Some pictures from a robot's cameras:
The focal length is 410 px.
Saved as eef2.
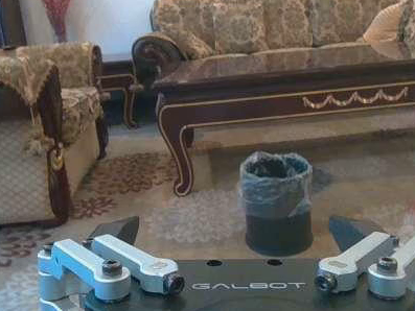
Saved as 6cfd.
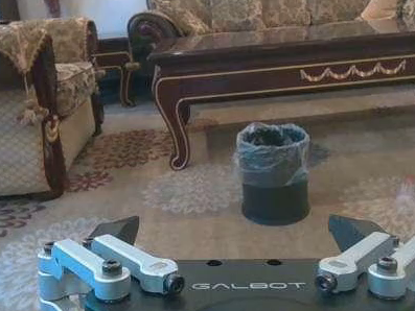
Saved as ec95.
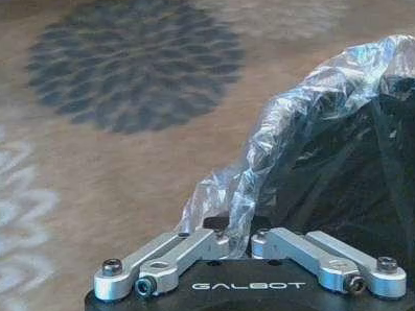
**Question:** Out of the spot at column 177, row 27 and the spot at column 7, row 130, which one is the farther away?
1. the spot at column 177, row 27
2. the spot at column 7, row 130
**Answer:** 1. the spot at column 177, row 27

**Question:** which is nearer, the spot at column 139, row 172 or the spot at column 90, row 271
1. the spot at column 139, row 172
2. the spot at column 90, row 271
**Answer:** 2. the spot at column 90, row 271

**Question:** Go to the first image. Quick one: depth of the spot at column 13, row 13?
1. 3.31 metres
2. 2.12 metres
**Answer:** 1. 3.31 metres

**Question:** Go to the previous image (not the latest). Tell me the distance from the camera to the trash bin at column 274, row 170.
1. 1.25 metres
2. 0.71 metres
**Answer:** 1. 1.25 metres

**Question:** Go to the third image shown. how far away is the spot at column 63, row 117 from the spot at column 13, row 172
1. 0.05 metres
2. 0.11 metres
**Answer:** 2. 0.11 metres

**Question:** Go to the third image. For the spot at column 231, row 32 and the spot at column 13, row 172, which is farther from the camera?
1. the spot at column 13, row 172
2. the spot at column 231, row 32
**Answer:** 2. the spot at column 231, row 32

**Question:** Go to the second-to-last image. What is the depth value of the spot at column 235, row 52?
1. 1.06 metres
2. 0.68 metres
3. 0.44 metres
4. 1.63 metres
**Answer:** 4. 1.63 metres

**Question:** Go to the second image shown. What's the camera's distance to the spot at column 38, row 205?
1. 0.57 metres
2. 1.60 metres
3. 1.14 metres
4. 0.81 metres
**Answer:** 2. 1.60 metres

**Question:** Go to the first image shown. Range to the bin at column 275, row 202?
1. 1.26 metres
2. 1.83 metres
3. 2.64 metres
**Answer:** 1. 1.26 metres

